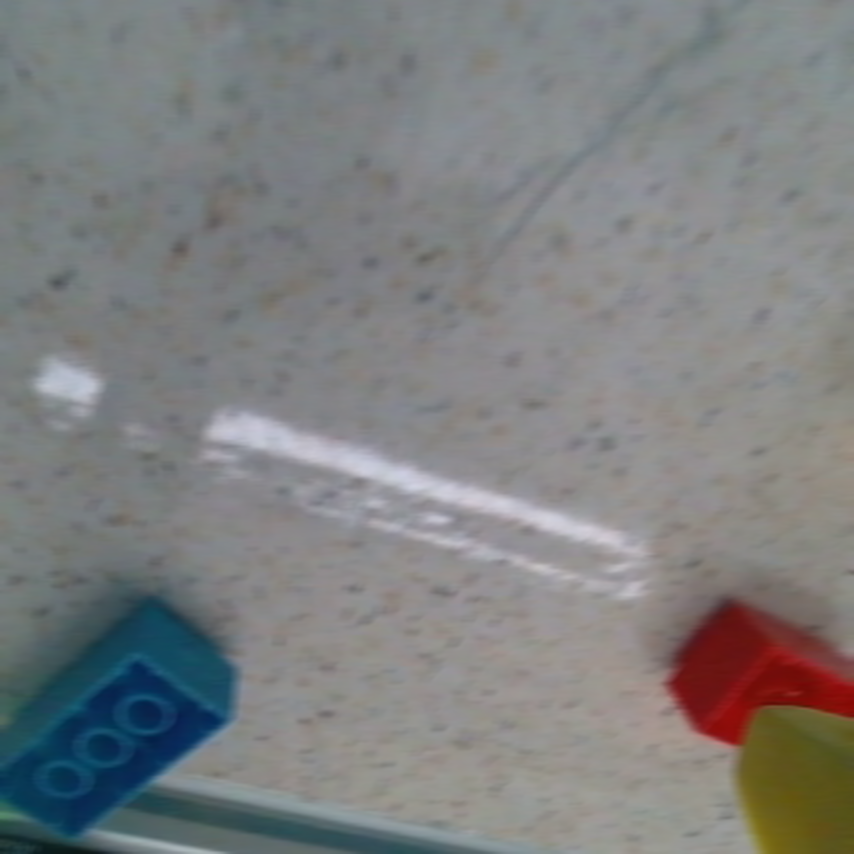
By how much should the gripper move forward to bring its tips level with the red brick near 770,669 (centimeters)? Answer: 8.5 cm
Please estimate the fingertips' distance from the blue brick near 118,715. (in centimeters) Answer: 11.4 cm
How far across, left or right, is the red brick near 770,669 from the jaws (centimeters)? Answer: right 10.6 cm
